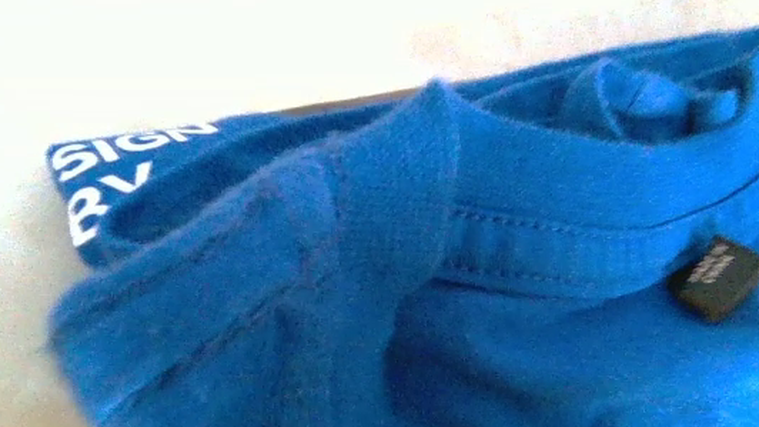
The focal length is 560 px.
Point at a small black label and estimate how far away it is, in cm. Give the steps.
Position in the image: (711, 286)
Edge pixels: (702, 258), (741, 302)
Apparent size = √((741 - 702)² + (302 - 258)²) = 59 px
Actual size ≈ 1.1 cm
Depth = focal length × actual size / apparent size = 560 × 1.1 / 59 = 10.4 cm
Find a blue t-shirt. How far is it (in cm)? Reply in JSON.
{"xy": [477, 267], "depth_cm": 8.7}
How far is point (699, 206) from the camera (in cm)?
10.8
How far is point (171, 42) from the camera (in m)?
0.093
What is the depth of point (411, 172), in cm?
7.5
